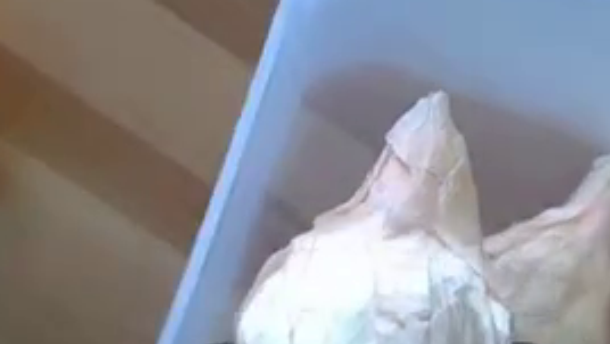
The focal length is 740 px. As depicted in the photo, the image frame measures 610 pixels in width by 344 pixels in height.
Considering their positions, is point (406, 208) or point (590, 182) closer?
point (406, 208)

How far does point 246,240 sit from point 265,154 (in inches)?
0.78

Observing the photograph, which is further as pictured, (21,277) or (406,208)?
(21,277)

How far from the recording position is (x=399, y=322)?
0.290ft

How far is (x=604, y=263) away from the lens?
0.468 ft

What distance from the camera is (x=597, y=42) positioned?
174 mm

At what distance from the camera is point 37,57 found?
0.17 meters

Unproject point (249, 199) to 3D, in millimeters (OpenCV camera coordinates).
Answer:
(-13, 6, 168)

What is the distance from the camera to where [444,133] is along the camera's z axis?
117 millimetres

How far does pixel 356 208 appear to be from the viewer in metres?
0.11

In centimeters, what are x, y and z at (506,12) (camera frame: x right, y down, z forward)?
(4.6, -3.6, 17.4)

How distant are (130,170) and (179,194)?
0.040 feet

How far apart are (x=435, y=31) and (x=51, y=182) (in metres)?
0.09

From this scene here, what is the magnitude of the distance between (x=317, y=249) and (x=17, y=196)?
0.309 ft

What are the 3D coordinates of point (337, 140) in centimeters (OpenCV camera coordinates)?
(0.8, -0.7, 17.0)

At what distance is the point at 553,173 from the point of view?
6.75 inches

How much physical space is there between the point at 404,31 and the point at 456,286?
92 mm

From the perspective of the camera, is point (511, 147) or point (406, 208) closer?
point (406, 208)

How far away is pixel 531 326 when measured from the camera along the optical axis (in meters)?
0.13

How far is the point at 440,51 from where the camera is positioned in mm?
173

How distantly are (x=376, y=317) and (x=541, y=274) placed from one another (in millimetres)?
58
